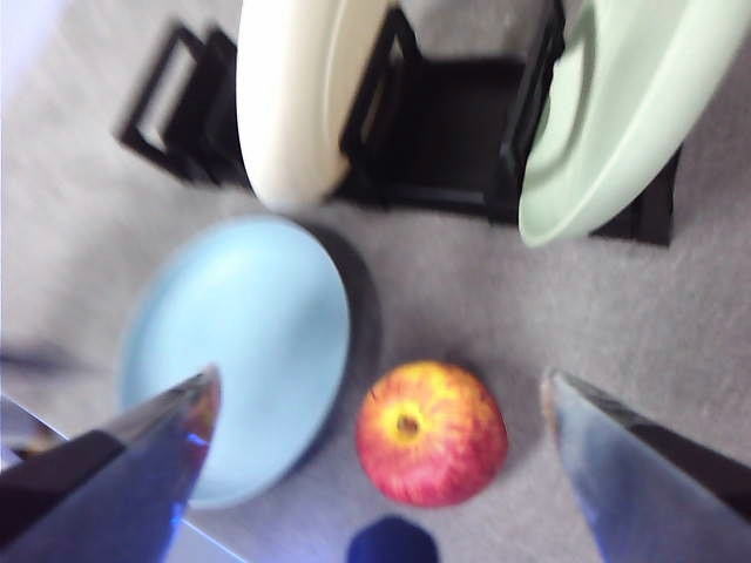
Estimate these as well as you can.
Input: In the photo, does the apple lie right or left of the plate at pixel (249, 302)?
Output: right
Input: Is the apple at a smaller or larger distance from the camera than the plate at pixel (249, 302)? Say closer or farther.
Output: closer
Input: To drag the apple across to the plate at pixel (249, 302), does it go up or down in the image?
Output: up
